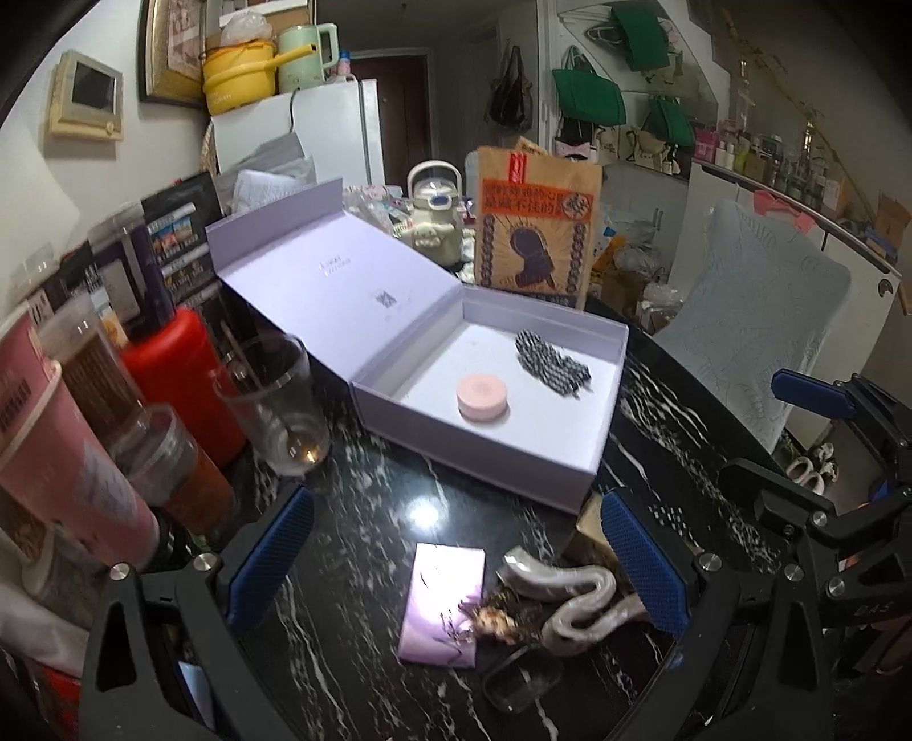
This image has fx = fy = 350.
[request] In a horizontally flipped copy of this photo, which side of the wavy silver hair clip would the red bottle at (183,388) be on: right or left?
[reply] Right
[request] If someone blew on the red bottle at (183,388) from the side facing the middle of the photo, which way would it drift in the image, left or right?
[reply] Left
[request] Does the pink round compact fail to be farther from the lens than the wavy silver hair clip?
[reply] No
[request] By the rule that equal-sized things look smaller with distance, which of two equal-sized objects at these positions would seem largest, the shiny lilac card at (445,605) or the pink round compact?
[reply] The shiny lilac card
